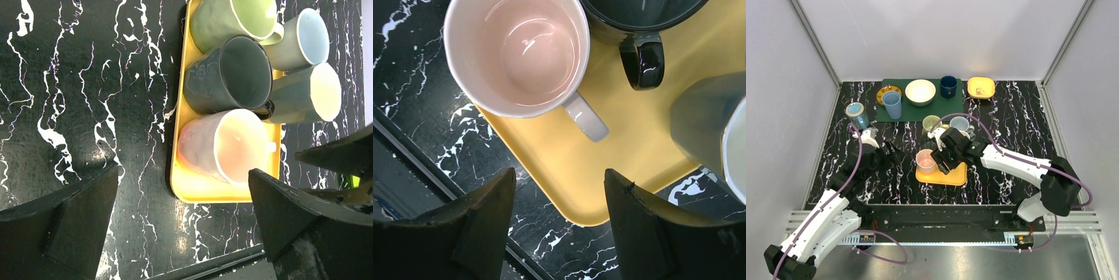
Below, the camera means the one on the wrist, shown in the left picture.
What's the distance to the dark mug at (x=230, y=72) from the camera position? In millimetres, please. The camera is 335 millimetres from the dark mug at (x=230, y=72).
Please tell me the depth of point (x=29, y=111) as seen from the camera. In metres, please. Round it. Around 0.22 metres.
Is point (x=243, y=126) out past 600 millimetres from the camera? no
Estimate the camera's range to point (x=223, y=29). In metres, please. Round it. Point (x=223, y=29) sits about 0.28 metres away.
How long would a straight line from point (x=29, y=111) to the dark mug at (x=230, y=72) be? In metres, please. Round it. Estimated: 0.26 metres.
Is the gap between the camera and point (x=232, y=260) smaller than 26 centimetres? no
